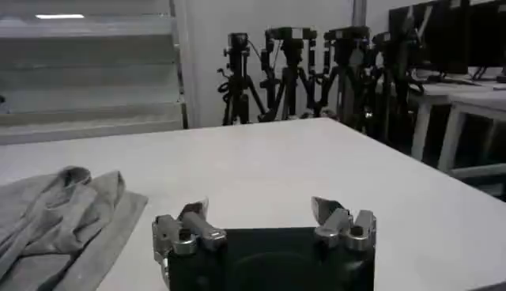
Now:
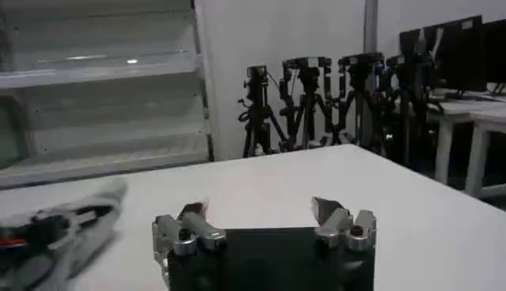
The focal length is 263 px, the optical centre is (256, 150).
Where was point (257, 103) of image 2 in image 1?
[236, 73]
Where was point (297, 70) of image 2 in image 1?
[280, 41]
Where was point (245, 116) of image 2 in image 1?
[225, 87]
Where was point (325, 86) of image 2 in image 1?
[309, 60]
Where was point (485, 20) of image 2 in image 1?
[473, 1]
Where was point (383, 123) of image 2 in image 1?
[365, 102]
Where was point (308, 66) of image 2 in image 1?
[292, 38]
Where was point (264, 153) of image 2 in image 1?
[243, 124]
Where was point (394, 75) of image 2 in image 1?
[380, 53]
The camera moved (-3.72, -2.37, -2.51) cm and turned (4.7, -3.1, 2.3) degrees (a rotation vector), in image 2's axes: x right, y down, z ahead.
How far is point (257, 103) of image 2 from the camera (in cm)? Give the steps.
In image 1: (236, 73)
Lens distortion: small
With the camera's turn undone = (236, 73) rotated by (-4.7, 3.1, -2.3) degrees = (248, 97)
Disparity in x = 248 − 257 = -9 px, too small to triangulate
Estimated depth ≈ 120.8 cm
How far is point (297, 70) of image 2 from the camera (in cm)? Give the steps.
In image 1: (280, 41)
Lens distortion: small
With the camera's turn undone = (280, 41) rotated by (-4.7, 3.1, -2.3) degrees = (290, 64)
Disparity in x = 290 − 297 = -7 px, too small to triangulate
Estimated depth ≈ 127.8 cm
